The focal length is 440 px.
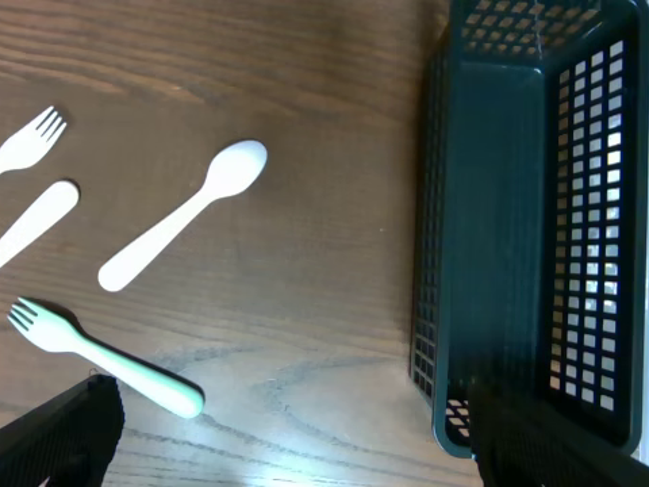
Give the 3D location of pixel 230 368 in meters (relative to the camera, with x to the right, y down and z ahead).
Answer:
(-0.072, 0.095, 0.328)

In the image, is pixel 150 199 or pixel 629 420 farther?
pixel 150 199

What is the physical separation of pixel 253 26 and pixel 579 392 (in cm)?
35.9

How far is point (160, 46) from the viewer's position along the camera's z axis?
1.082ft

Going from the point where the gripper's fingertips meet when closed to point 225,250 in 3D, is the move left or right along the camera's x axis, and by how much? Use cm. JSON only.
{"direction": "left", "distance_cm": 6.7}

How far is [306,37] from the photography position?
347 millimetres

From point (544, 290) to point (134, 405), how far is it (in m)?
0.328

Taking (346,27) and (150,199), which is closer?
(150,199)

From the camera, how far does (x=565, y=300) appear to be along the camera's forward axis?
338 millimetres

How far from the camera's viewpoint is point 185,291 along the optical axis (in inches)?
12.81

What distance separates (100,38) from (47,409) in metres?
0.335

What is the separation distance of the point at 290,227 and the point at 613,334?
0.227 meters

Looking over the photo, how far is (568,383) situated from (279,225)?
242 mm

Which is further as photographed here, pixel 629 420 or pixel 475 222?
pixel 475 222

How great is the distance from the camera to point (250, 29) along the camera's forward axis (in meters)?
0.341

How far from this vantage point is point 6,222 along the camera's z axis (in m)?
0.308

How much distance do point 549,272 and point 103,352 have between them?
34.6 cm

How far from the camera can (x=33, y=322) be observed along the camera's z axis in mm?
303

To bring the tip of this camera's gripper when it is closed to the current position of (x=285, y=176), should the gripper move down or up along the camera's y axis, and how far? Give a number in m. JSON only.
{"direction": "up", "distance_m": 0.086}

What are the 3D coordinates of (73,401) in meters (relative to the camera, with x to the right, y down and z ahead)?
(-0.048, 0.030, 0.080)

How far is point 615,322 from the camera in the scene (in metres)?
0.292

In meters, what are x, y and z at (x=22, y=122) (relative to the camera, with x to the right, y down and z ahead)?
(-0.229, -0.092, 0.312)

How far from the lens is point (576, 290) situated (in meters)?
0.331

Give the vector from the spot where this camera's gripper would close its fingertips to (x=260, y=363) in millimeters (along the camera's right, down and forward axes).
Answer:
(-40, 57, 237)

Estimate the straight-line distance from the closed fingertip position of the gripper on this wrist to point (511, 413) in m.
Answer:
0.044
